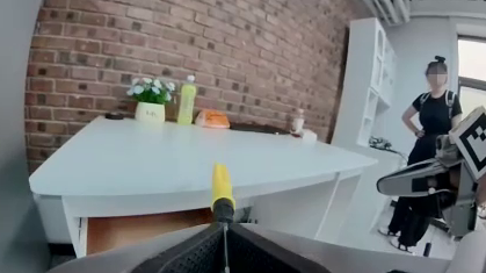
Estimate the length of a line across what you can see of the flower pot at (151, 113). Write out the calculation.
Real span ≈ 11.3 cm
Edges: (135, 111), (163, 114)
Apparent span = √((163 - 135)² + (114 - 111)²) = 28 px
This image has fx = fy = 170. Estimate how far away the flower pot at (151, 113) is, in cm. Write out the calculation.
Distance from the camera = focal length × real span / apparent span = 170 × 11.3 / 28 = 68.6 cm
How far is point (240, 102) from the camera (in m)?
0.989
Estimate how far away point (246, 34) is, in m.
0.891
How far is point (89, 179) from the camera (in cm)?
20.1
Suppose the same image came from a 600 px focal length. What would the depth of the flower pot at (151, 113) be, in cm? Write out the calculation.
Distance from the camera = focal length × real span / apparent span = 600 × 11.3 / 28 = 242.1 cm
